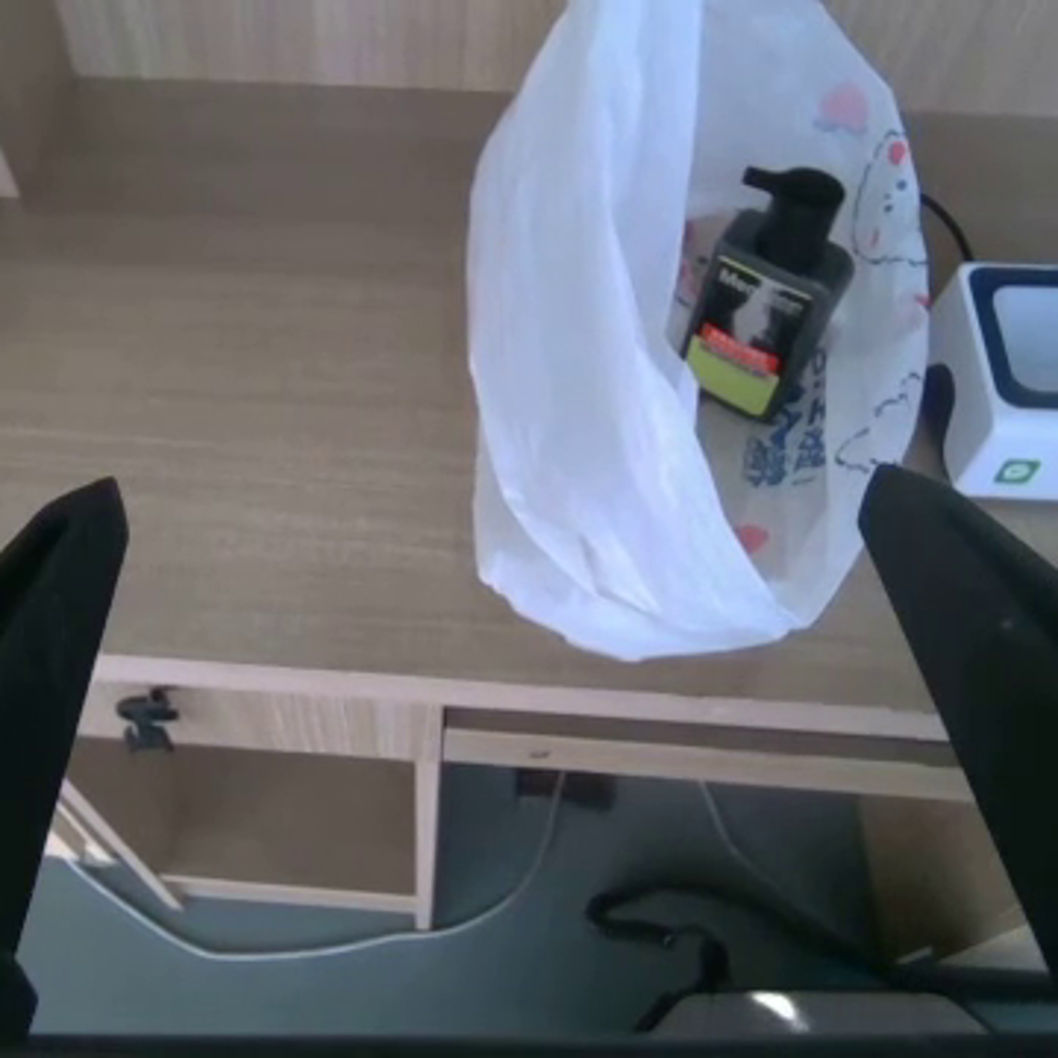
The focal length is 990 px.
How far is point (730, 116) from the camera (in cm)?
51.8
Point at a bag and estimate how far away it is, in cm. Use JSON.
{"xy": [665, 512], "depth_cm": 35.3}
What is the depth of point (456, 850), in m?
1.112
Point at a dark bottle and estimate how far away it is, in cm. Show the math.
Position in the image: (774, 283)
Endpoints: (726, 404), (819, 172)
Span in pixels = √((819 - 726)² + (404 - 172)²) = 250 px
Actual span ≈ 12.7 cm
Distance = focal length × actual span / span in pixels = 990 × 12.7 / 250 = 50.3 cm
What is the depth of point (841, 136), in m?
0.509
